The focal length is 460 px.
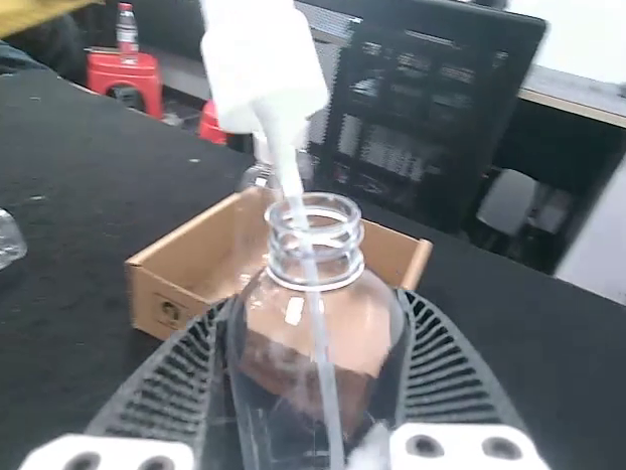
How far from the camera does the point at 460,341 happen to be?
10.5cm

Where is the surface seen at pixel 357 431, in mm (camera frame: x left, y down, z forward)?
(-10, 44, 104)

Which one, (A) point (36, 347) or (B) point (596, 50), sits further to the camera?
(B) point (596, 50)

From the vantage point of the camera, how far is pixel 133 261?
0.863ft

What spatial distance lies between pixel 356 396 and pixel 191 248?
0.227m

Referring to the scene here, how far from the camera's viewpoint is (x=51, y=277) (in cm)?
30.8

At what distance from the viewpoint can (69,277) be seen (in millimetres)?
311

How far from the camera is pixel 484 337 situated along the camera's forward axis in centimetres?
32.9

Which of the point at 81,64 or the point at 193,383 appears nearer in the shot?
the point at 193,383

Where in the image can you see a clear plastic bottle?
(305, 325)

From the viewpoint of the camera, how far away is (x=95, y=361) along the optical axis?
0.261 metres

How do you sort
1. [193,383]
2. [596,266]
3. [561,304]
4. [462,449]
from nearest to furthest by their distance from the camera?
[462,449]
[193,383]
[561,304]
[596,266]

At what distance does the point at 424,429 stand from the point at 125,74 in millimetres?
1556

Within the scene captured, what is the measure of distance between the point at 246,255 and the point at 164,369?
25.2 cm

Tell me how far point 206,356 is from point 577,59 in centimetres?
152.2

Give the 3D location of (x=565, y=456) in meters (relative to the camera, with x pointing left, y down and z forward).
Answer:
(-0.143, 0.126, 0.262)

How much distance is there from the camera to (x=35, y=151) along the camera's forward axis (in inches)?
17.07

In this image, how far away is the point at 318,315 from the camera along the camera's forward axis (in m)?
0.103
